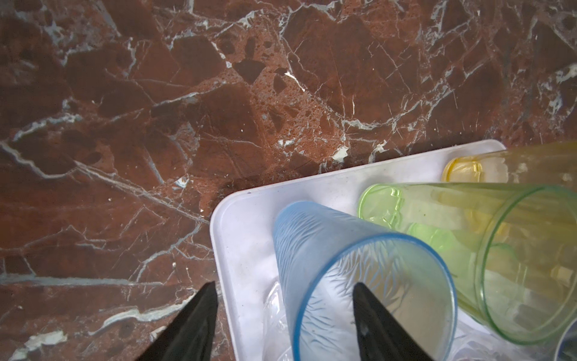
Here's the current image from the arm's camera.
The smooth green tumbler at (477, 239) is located 10 centimetres from the end effector's fingertips.
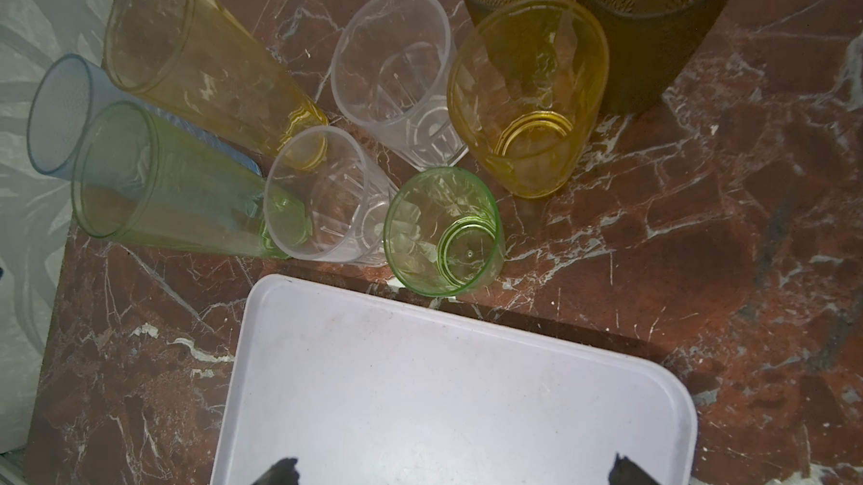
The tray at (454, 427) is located 17 centimetres from the end effector's fingertips.
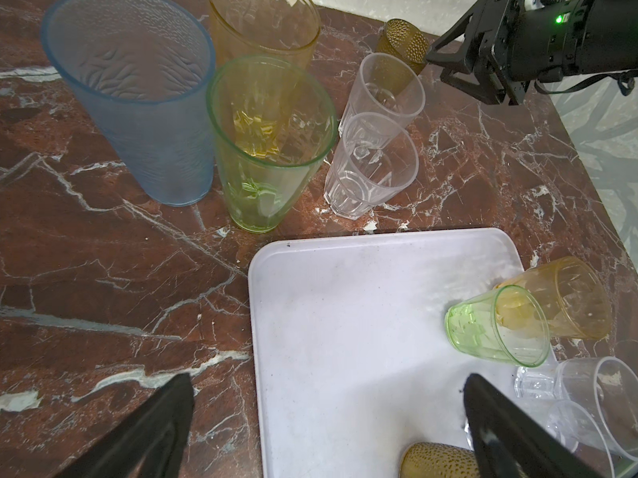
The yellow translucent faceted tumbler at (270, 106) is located 19 centimetres from the end effector's fingertips.
